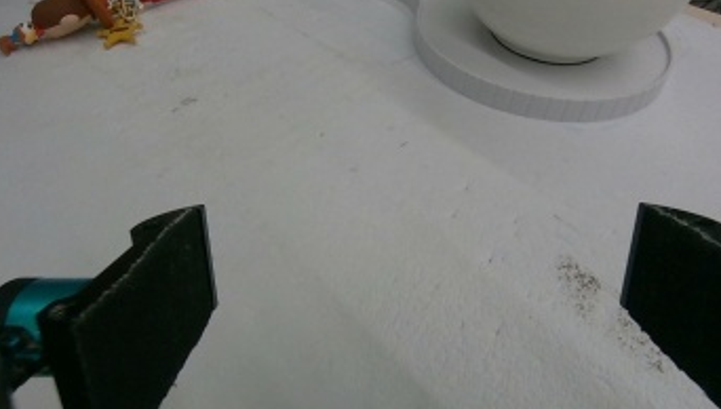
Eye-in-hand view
[request] Give me the depth of the spot at 353,178.
[reply] about 225 millimetres
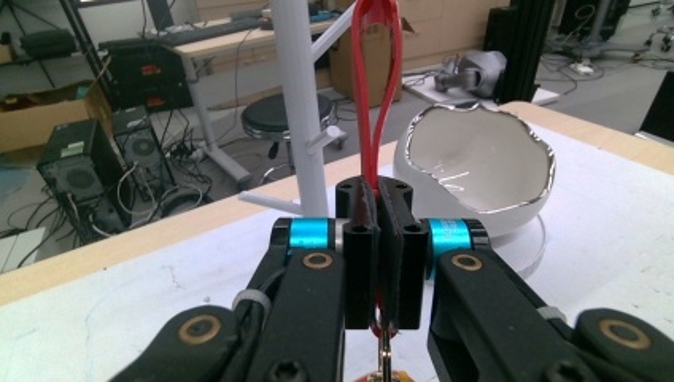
[request] Give me the depth of the spot at 472,296.
[reply] about 61 millimetres
